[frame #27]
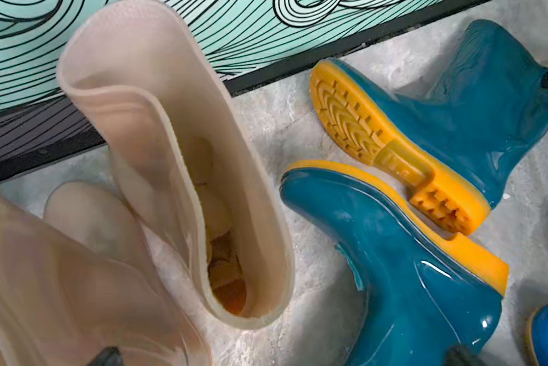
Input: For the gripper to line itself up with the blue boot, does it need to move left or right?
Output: right
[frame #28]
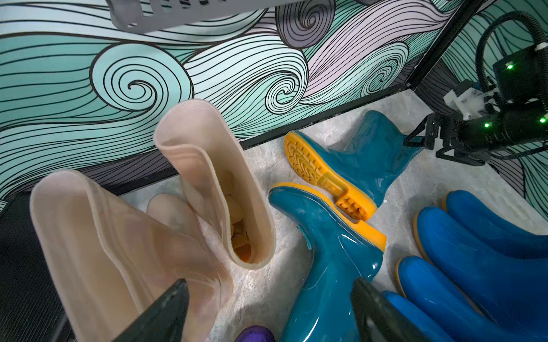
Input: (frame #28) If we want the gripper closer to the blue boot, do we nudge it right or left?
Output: right
